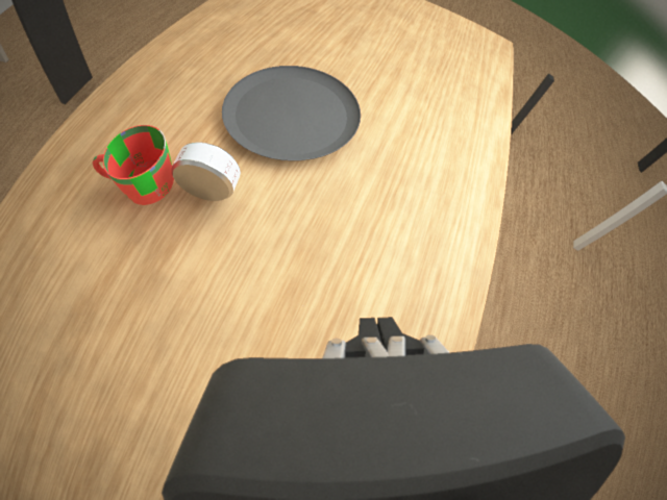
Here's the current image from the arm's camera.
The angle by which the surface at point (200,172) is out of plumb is 1 degree.
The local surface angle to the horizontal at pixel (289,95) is 0 degrees.
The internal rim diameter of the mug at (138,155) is 3.4 inches.
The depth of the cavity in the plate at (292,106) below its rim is 0.5 inches.
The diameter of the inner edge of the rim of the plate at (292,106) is 8.6 inches.
